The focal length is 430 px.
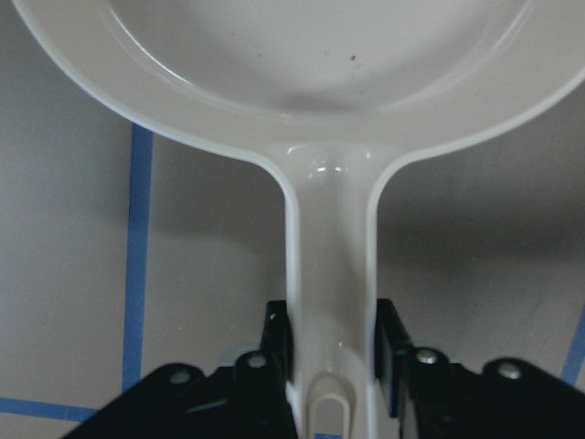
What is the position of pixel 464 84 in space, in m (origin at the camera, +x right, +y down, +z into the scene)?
(0.073, -0.059, 0.190)

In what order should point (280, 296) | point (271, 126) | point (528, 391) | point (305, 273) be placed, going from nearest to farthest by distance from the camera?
point (528, 391) → point (305, 273) → point (271, 126) → point (280, 296)

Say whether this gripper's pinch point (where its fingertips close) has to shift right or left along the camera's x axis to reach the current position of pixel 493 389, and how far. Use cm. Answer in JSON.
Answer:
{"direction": "right", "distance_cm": 3.5}

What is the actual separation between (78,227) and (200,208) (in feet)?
0.202

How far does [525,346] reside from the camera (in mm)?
227

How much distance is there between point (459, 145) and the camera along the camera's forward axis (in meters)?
0.153

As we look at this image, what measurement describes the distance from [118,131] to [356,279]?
5.11 inches

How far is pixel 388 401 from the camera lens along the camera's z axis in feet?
0.417

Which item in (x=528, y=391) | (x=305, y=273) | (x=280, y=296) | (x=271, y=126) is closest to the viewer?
(x=528, y=391)

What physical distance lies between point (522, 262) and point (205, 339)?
0.550ft

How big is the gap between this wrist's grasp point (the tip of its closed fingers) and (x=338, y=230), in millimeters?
34

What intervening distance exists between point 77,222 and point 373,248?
0.480ft

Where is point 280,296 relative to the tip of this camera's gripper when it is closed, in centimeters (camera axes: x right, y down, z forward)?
(-2.2, 0.2, 6.0)

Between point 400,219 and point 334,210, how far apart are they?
0.061 m

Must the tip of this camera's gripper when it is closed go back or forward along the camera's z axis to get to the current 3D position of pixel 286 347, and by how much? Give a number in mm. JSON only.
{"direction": "back", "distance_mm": 20}

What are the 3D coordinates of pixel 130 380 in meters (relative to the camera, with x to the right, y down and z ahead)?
(-0.091, 0.087, 0.229)

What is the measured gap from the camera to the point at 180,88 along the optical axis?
19.0 cm

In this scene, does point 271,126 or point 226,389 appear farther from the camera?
point 271,126

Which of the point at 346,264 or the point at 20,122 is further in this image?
the point at 20,122

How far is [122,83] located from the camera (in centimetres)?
16.5

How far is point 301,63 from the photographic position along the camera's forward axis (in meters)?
0.191

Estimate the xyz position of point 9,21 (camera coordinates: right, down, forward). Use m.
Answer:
(-0.128, -0.087, 0.187)

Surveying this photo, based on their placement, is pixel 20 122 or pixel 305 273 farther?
pixel 20 122

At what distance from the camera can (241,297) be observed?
219mm

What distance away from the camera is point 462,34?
7.49 inches

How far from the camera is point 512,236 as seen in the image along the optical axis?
0.213 m

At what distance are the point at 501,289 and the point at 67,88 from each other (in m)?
0.232
